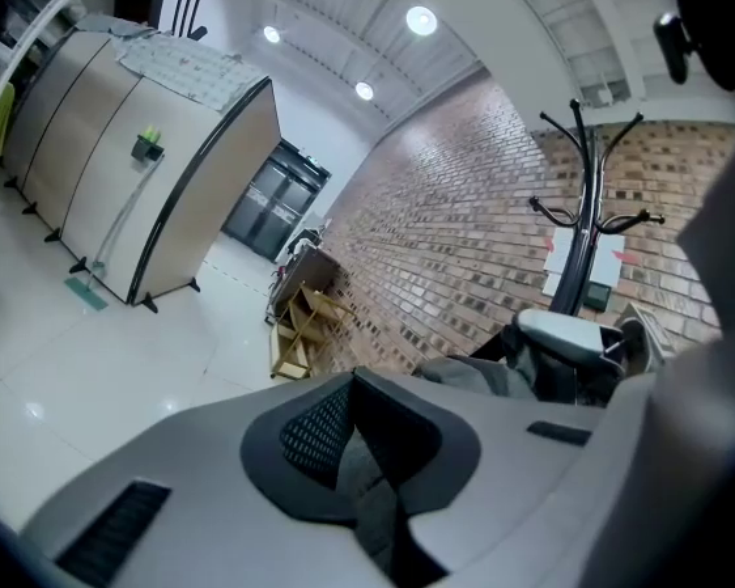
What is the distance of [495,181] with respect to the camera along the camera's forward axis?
0.988 meters

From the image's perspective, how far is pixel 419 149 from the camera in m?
2.066

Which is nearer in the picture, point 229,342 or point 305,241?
point 229,342

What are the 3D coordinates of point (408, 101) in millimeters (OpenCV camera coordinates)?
(1022, -4269, 3261)

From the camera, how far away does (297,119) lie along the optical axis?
3450mm

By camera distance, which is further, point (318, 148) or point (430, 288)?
point (318, 148)

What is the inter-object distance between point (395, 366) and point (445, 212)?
3.342ft

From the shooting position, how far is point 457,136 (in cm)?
152.0

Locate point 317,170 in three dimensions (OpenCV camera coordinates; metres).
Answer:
(-1.196, -2.991, 4.177)

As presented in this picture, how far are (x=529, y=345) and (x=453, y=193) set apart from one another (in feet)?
4.695

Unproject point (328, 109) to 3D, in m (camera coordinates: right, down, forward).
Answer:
(-0.867, -4.494, 3.606)

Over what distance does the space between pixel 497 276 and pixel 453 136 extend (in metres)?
1.724

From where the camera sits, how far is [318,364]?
157.3 cm

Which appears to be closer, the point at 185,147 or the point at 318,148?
the point at 185,147

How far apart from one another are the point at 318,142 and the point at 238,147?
3919mm

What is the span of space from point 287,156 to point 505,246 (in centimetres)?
492.3

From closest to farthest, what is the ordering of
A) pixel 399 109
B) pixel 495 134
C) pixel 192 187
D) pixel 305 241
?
pixel 192 187
pixel 495 134
pixel 305 241
pixel 399 109

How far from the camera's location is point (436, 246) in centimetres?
117.3

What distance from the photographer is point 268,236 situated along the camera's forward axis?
4262 millimetres

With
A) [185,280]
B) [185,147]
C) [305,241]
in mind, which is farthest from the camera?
[305,241]

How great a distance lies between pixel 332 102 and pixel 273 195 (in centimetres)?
281.4

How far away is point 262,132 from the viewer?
1103mm

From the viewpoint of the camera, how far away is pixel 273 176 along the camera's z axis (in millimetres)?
3844
